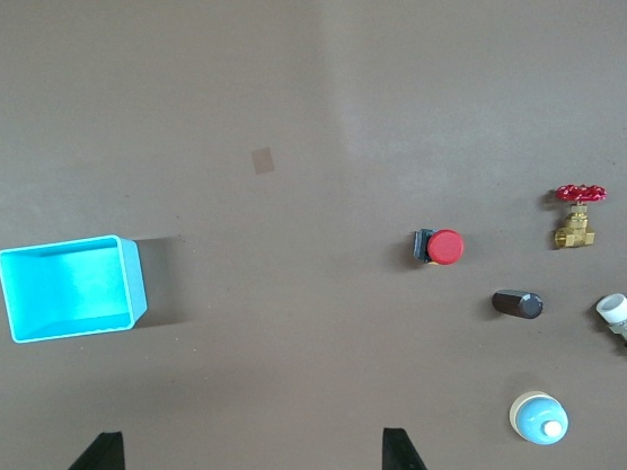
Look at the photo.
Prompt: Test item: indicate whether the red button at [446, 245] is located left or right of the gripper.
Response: right

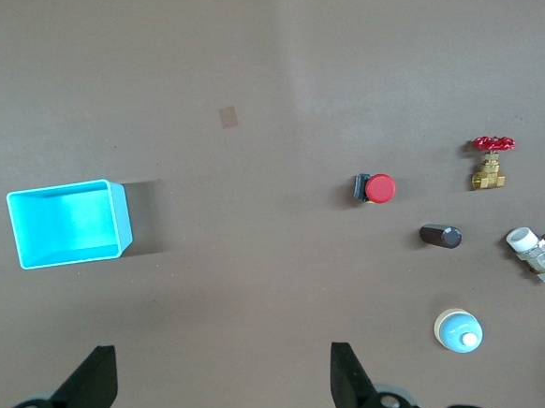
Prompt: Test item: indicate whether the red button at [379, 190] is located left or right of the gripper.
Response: right

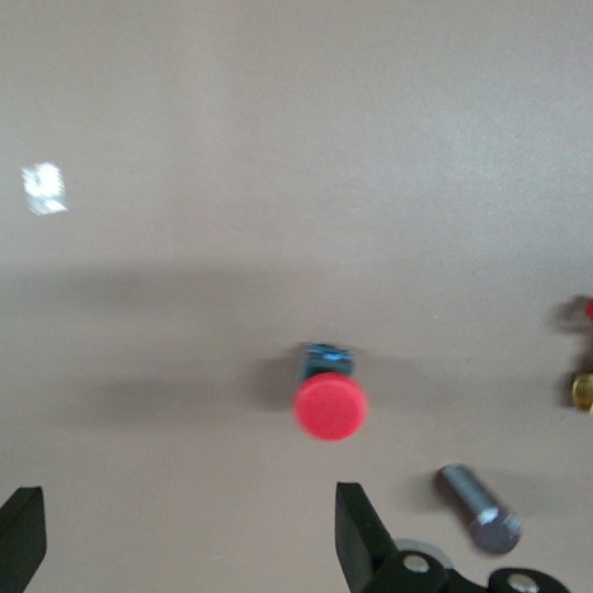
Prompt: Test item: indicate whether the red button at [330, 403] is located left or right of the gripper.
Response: right

